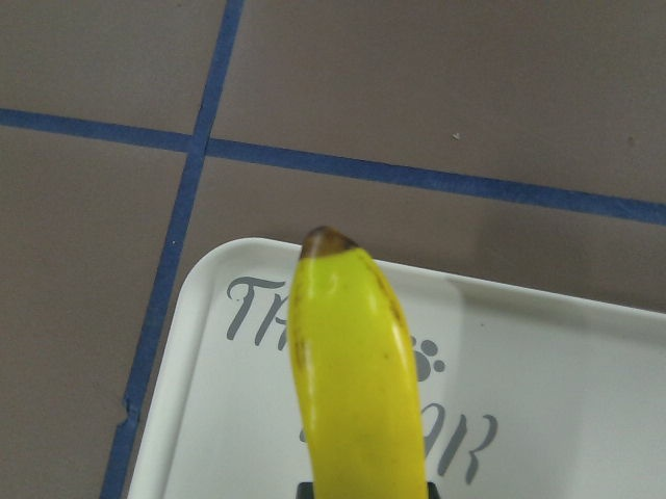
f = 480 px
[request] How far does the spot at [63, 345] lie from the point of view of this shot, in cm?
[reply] about 24.0 cm
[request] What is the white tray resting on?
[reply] A brown tiled floor
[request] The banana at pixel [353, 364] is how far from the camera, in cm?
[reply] about 13.7 cm
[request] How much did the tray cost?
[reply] The photo can't tell that
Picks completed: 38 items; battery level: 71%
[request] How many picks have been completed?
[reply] 38 items
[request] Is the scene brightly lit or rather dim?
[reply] Rather dim
